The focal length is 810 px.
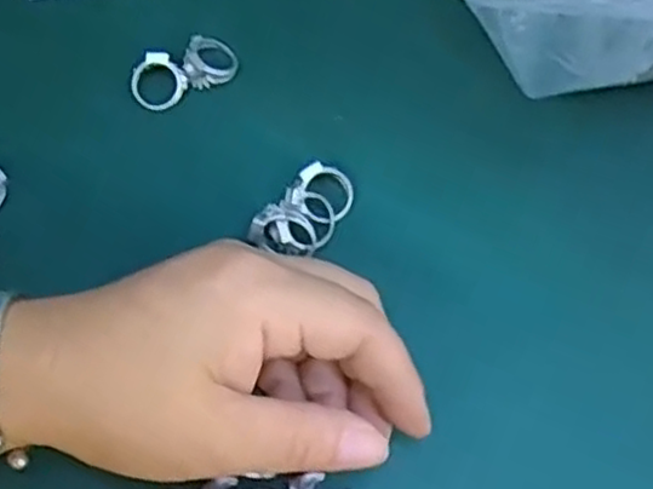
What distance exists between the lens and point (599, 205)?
32.3 cm

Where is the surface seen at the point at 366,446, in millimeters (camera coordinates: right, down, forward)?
(12, 60, 242)

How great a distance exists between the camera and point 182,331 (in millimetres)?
219

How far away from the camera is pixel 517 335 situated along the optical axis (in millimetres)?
316

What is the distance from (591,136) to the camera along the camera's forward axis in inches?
12.84

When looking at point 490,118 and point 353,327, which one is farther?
point 490,118

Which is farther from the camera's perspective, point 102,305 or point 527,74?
point 527,74

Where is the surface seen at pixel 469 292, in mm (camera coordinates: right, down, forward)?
(55, 19, 321)

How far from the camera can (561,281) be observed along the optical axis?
1.048 feet

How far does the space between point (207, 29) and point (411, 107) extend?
88 millimetres

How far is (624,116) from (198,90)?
0.165 meters

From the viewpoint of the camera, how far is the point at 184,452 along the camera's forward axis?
0.734 feet

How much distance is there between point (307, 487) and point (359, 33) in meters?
0.177

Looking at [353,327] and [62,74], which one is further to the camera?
[62,74]

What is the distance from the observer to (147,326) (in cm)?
22.1

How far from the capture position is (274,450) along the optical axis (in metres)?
0.227

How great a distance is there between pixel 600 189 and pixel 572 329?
0.182 feet

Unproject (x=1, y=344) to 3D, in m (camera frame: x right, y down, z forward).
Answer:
(-0.090, 0.028, 0.219)

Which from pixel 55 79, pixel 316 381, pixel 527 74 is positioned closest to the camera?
pixel 316 381

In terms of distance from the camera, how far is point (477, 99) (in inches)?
12.83

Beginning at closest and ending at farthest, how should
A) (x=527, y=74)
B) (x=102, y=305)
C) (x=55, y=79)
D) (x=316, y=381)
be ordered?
(x=102, y=305) < (x=316, y=381) < (x=527, y=74) < (x=55, y=79)

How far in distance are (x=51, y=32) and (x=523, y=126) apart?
19.5cm

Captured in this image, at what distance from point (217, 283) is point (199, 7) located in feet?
0.509
